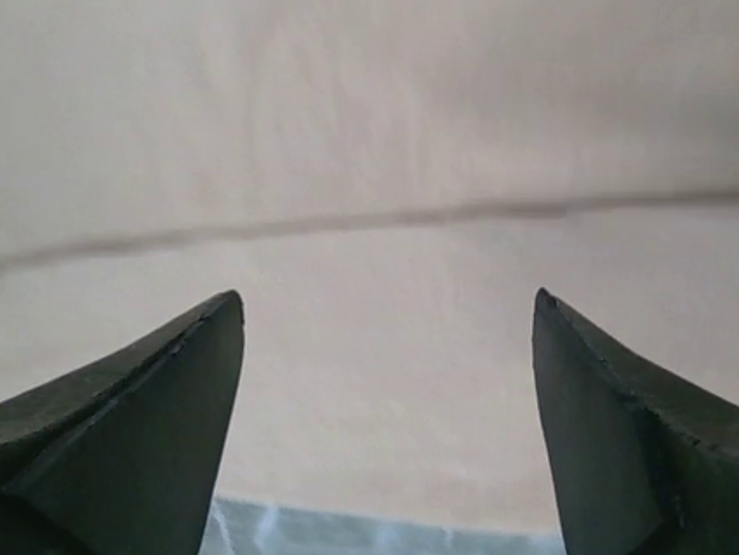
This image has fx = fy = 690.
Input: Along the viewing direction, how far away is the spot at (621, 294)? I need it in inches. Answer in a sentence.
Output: The spot at (621, 294) appears at a camera distance of 8.6in.
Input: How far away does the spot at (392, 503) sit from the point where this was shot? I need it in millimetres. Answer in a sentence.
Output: The spot at (392, 503) has a depth from the camera of 291mm.
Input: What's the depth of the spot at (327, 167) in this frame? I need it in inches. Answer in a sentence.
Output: The spot at (327, 167) has a depth from the camera of 9.3in.
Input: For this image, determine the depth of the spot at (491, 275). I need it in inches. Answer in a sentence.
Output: The spot at (491, 275) lies at roughly 9.1in from the camera.
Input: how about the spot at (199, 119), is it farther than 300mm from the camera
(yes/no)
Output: no
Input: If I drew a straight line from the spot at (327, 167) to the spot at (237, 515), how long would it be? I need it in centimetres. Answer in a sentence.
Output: The actual distance between the spot at (327, 167) and the spot at (237, 515) is close to 17.9cm.
